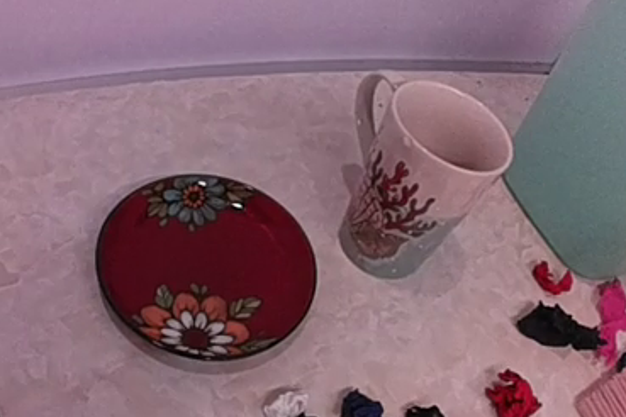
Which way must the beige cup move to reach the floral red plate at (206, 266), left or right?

Left

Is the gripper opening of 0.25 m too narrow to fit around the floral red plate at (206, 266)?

No

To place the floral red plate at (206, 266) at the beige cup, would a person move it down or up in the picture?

Up

